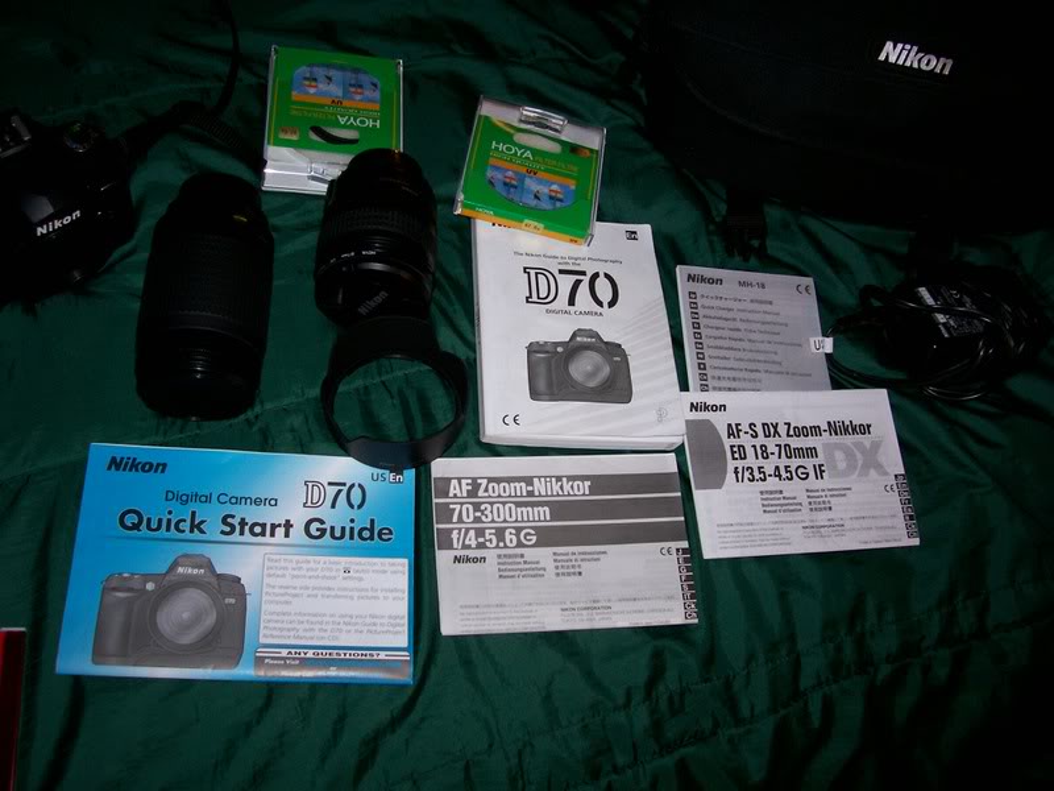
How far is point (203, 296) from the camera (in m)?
0.598
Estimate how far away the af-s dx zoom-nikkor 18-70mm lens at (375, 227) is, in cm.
64.4
